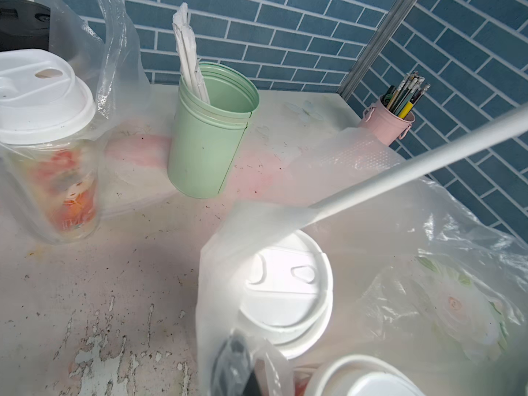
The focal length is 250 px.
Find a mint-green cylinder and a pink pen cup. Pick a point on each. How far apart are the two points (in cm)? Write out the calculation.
Mint-green cylinder: pixel (209, 126), depth ~ 31.1 cm
Pink pen cup: pixel (389, 128), depth ~ 57.2 cm
Difference across the image ~ 40.5 cm
Depth difference = 57.2 - 31.1 = 26.1 cm
Straight-line distance = sqrt(difference across the image**2 + depth difference**2) = sqrt(40.5**2 + 26.1**2) = 48.2 cm
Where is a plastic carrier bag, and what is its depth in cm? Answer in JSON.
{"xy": [51, 178], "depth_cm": 20.6}
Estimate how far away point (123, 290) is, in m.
0.29
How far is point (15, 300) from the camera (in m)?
0.26
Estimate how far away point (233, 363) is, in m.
0.08
